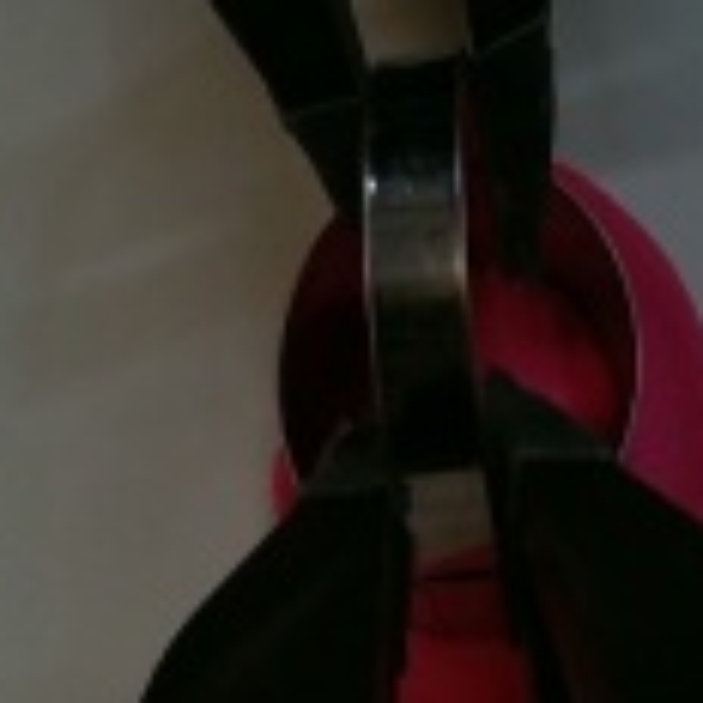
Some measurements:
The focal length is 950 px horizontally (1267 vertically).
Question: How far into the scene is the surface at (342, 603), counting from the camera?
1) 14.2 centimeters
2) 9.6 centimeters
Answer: 2)

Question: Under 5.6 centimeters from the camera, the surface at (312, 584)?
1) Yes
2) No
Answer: 2)

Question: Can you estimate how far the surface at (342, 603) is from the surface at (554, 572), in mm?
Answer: 23 millimeters

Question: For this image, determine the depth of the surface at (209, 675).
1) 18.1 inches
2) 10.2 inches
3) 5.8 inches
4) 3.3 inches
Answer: 4)

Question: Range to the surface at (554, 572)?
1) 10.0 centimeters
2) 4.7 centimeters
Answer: 1)

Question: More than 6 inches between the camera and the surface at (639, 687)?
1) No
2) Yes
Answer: 1)

